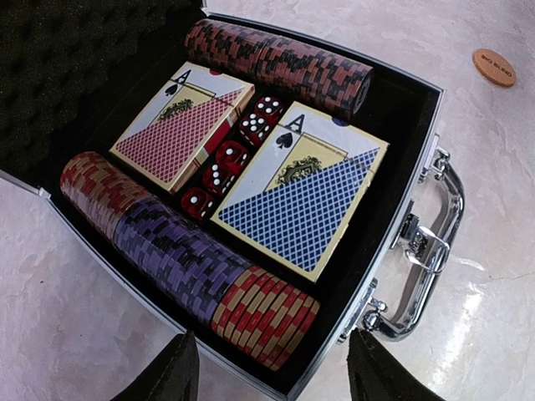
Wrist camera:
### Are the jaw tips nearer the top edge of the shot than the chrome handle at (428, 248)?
no

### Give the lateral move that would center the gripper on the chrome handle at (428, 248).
9.1 cm to the right

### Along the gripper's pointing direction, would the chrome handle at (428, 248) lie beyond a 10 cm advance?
no

